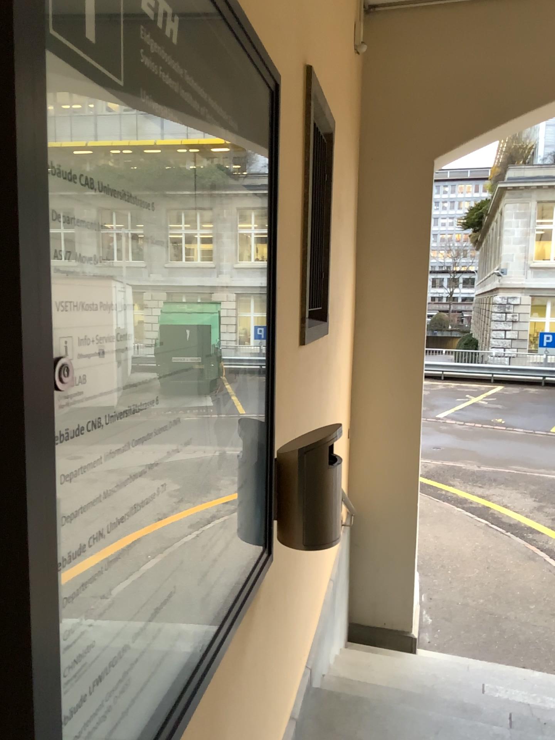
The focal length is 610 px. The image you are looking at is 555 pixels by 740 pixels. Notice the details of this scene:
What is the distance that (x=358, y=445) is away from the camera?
4090mm

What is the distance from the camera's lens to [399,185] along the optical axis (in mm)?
3904

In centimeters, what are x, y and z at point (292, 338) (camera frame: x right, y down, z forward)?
(5, -8, 195)

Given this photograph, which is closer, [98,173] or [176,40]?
[98,173]

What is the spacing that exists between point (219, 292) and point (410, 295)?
9.97ft

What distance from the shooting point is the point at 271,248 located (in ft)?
5.47

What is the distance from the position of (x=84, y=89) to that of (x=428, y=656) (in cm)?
410

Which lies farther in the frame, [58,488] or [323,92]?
[323,92]

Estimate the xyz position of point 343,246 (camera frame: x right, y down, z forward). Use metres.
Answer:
(0.31, -0.53, 2.81)

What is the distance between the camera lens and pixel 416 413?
4.07 meters

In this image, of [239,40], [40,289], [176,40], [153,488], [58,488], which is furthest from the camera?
[239,40]

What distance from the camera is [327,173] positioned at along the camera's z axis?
2.57 meters

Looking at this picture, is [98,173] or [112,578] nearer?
[98,173]

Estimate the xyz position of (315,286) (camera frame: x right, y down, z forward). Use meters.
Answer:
(0.16, -0.31, 2.48)

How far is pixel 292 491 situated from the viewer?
5.41ft

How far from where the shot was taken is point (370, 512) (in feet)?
13.5

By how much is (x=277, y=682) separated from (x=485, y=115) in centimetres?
331

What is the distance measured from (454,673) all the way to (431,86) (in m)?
3.39

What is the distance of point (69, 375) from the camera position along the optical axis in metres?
0.61

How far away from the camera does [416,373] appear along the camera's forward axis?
402cm

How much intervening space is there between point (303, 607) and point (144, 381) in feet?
5.58

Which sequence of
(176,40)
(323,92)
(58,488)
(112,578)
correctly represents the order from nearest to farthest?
1. (58,488)
2. (112,578)
3. (176,40)
4. (323,92)

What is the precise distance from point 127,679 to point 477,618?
4612 millimetres
